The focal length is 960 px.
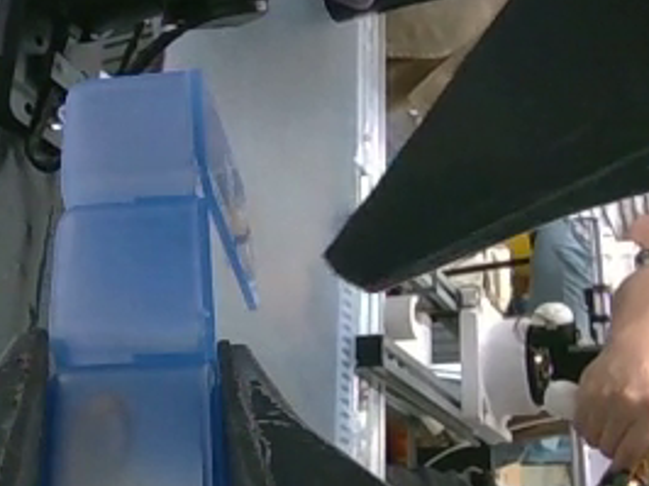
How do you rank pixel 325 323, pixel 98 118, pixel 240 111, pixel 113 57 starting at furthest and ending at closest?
pixel 325 323 → pixel 240 111 → pixel 113 57 → pixel 98 118

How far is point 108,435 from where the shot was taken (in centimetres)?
12.0

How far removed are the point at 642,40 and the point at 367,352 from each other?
738 millimetres

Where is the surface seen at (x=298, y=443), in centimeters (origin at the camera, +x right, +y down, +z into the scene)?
(-0.3, 2.1, 10.0)

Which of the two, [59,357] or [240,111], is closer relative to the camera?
[59,357]

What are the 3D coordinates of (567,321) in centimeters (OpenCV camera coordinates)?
(26.0, 8.6, 111.2)

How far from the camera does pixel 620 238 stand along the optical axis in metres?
2.817

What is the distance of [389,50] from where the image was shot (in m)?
1.188

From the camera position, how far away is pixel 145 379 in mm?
124

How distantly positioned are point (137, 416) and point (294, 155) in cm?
69.0

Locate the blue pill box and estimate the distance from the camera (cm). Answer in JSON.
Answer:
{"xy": [132, 260], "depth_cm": 13.3}

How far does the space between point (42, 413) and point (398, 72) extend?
1122mm

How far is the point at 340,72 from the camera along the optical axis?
3.090 ft

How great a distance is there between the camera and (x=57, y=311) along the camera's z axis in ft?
0.420

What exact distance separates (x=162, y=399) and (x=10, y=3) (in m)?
0.400

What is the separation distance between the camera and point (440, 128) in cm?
17.5

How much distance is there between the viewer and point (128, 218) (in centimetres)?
13.7

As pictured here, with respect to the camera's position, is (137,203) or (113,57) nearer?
(137,203)
